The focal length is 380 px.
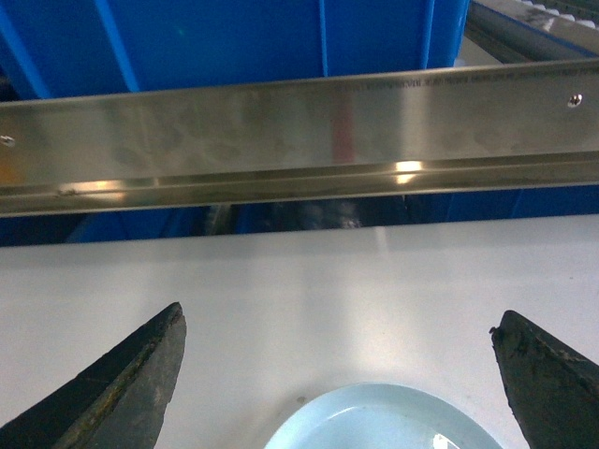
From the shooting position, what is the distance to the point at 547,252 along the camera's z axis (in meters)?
0.359

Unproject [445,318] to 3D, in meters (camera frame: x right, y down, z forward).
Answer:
(0.120, 0.075, 0.319)

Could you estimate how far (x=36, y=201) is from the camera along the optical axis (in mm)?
320

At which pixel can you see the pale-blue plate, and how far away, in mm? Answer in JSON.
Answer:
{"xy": [374, 415], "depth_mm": 264}

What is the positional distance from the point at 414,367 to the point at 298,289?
0.122 metres

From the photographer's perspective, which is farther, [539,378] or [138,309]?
[138,309]

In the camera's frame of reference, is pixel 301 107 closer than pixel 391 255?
Yes

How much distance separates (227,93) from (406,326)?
0.764 feet

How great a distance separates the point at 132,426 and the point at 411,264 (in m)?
0.318

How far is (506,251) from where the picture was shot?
0.364 m

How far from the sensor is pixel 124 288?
1.206ft

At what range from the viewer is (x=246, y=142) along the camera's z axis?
27.5cm

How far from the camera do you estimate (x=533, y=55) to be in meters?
0.315

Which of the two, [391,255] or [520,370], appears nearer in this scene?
[520,370]

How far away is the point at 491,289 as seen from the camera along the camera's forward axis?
0.336m

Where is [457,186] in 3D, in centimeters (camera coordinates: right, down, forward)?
(12.2, -3.6, 30.0)

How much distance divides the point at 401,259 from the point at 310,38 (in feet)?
0.718

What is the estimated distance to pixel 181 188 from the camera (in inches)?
11.96
